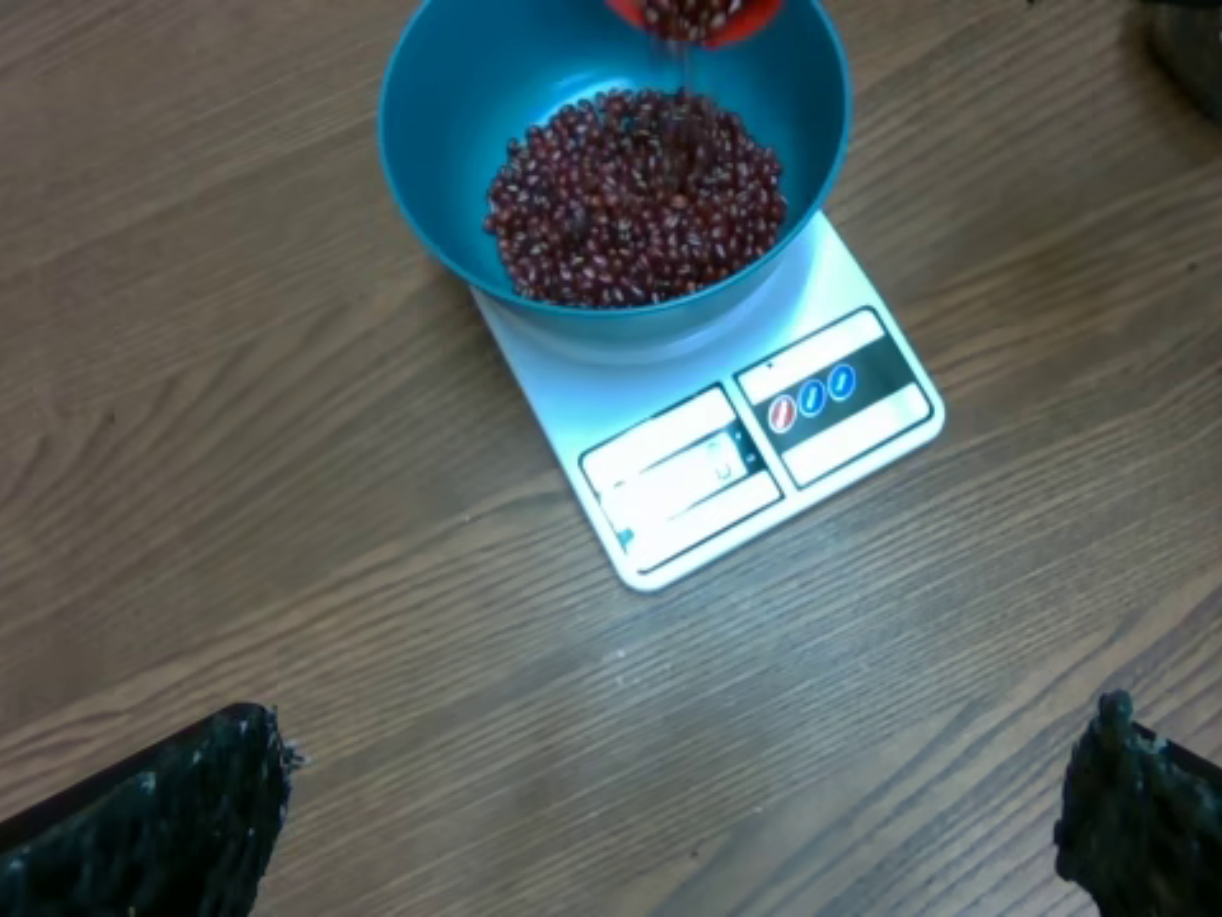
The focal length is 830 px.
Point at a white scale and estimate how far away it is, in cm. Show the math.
Position in the image: (716, 424)
Endpoints: (554, 446), (868, 283)
Size in the image = √((868 − 554)² + (446 − 283)²) = 354 px
Actual size ≈ 15.2 cm
Depth = focal length × actual size / size in the image = 830 × 15.2 / 354 = 35.6 cm
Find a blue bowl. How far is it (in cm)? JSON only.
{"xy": [500, 59], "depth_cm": 33.8}
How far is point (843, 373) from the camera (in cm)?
34.9
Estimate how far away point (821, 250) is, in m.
0.362
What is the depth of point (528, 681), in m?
0.338
